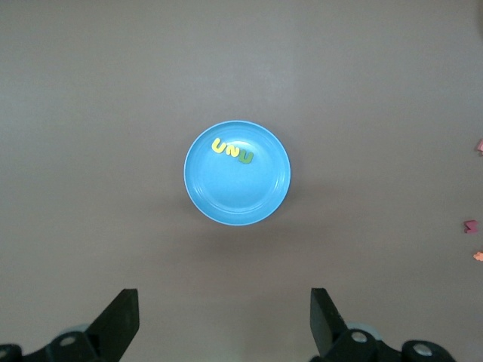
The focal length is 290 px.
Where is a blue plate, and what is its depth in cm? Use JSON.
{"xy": [226, 196], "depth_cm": 56.8}
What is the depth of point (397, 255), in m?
0.59
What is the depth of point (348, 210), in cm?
57.8
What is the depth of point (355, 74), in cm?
53.0
